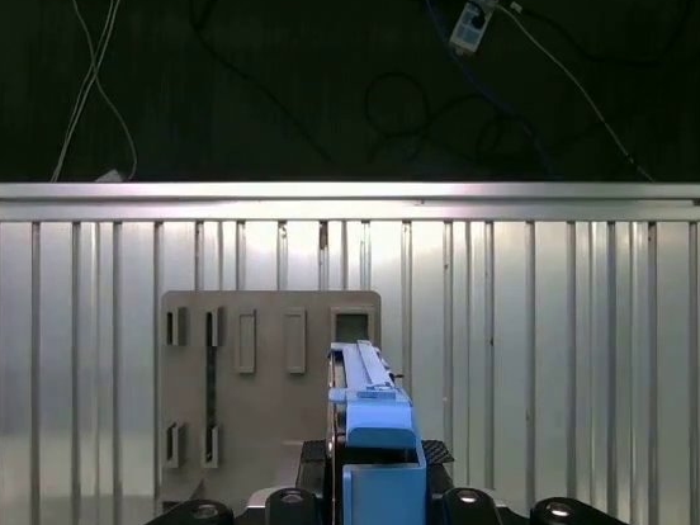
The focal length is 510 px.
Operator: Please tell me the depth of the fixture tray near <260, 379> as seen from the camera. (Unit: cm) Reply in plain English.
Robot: Roughly 47.0 cm from the viewpoint.
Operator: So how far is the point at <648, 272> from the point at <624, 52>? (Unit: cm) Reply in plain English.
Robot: Around 110.7 cm.
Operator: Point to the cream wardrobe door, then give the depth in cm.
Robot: I can't answer that: there isn't a cream wardrobe door in the photo.
